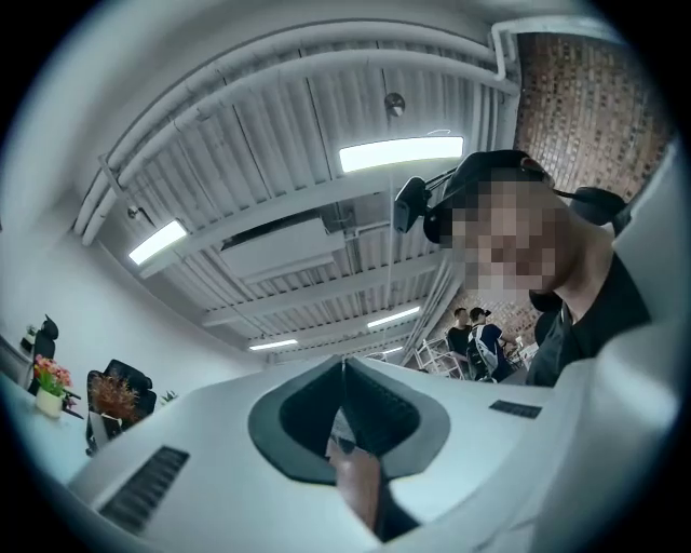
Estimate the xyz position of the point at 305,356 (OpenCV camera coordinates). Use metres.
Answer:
(-1.441, 2.891, 5.340)

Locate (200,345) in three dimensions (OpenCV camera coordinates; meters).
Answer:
(-3.488, 1.667, 2.954)

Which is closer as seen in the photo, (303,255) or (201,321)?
(303,255)

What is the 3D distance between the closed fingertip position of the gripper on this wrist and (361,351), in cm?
602.2

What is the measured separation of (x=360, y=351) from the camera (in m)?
5.485

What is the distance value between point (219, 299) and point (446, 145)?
4849 mm

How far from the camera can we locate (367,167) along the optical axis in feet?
4.455

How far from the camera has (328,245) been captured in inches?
91.91

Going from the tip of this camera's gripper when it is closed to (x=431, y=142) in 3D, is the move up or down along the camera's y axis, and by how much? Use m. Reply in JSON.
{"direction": "up", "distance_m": 1.371}

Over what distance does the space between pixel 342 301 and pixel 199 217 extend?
3.501m

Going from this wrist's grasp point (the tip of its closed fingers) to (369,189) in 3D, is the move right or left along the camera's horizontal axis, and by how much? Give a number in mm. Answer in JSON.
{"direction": "right", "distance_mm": 296}

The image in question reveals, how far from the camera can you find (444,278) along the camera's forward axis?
3.428 meters

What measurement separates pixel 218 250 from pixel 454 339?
4219mm

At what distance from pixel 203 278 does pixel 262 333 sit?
2581 millimetres

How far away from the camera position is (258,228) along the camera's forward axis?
7.321ft

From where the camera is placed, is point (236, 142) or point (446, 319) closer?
point (236, 142)

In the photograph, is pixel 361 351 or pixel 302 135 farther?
pixel 361 351

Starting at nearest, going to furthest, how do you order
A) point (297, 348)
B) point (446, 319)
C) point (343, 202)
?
point (343, 202) → point (446, 319) → point (297, 348)

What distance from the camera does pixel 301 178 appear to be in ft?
6.288

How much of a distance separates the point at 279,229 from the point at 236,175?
36.37 inches

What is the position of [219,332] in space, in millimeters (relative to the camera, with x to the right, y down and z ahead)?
(-3464, 1553, 3691)

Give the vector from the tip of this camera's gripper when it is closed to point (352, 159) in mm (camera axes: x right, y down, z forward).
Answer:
(55, -1104, 1168)

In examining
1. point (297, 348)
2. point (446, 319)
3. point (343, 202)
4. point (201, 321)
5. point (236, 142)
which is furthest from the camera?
point (297, 348)

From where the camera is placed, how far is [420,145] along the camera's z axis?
123.6cm

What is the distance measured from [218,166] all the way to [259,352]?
5.653 metres

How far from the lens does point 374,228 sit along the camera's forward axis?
2.425m

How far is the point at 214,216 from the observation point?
6.396 feet
